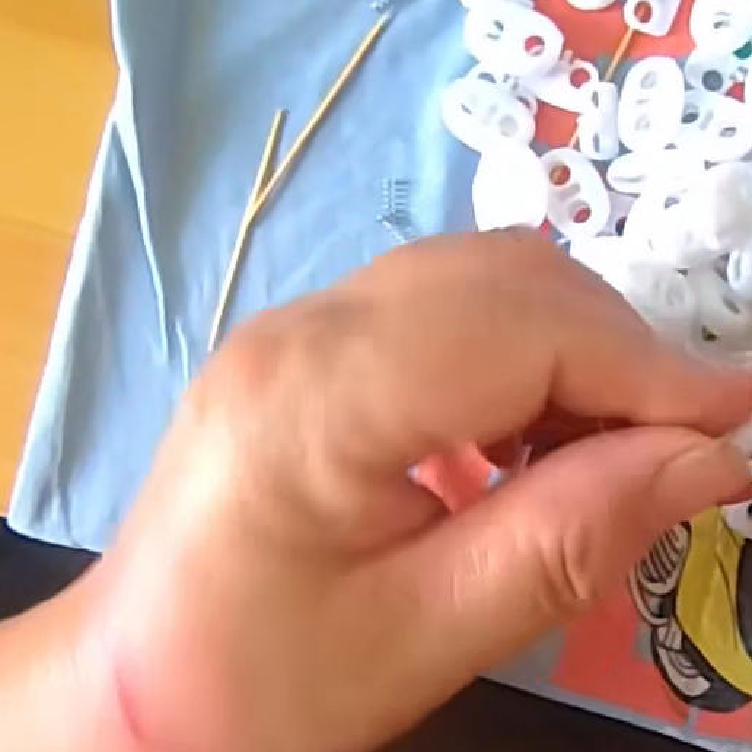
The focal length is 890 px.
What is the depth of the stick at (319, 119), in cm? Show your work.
Opposite edges: (386, 16), (250, 220)
Physical span ≈ 5.9 cm
Span in pixels = sqrt((386 - 250)^2 + (220 - 16)^2) = 245 px
Depth = focal length * physical span / span in pixels = 890 * 5.9 / 245 = 21.4 cm
